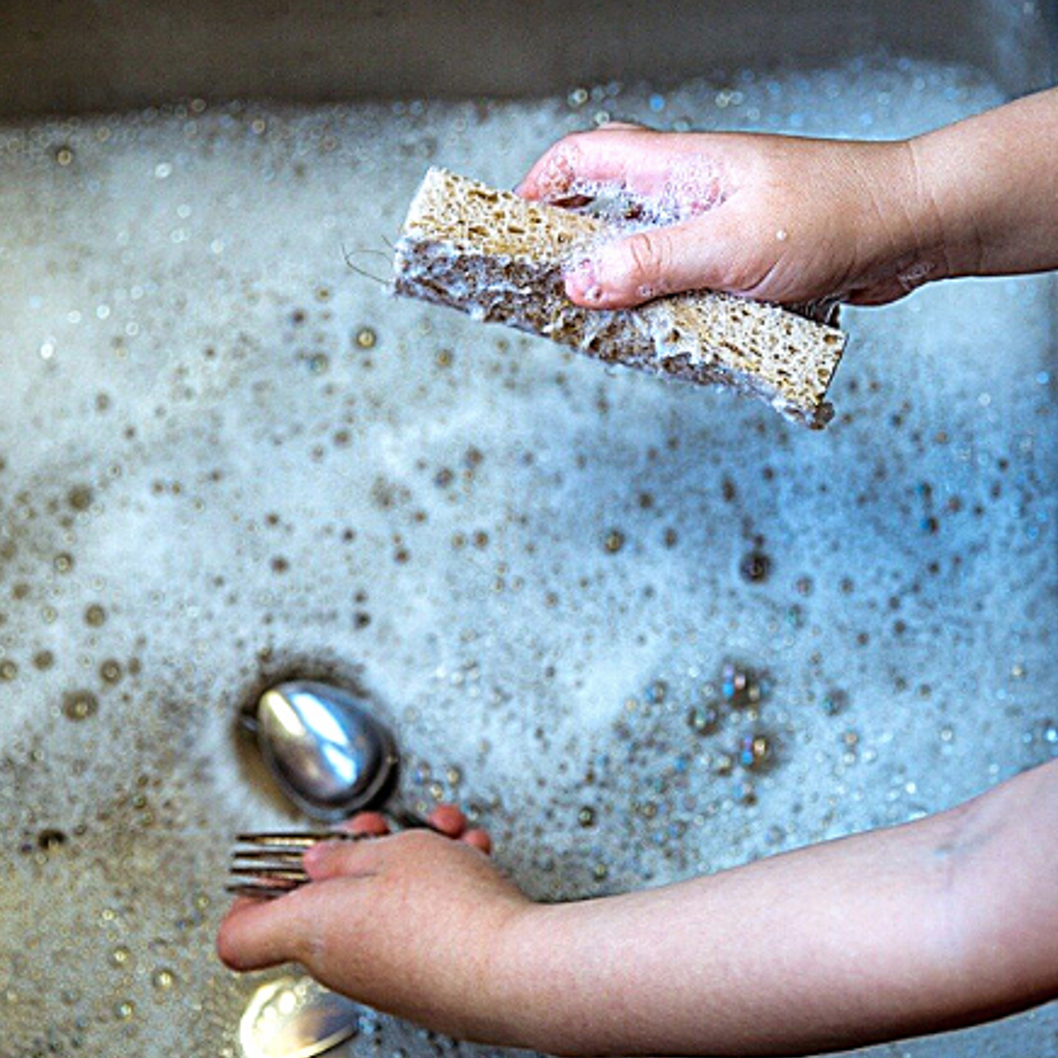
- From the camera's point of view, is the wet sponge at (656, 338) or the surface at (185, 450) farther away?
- the surface at (185, 450)
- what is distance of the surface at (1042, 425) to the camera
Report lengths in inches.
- around 25.0 inches
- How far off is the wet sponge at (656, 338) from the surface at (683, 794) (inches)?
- around 6.0 inches
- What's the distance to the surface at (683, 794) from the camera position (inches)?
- around 24.9 inches
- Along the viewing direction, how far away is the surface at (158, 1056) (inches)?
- around 24.1 inches
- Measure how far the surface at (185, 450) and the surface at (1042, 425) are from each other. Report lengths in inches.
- around 10.4 inches
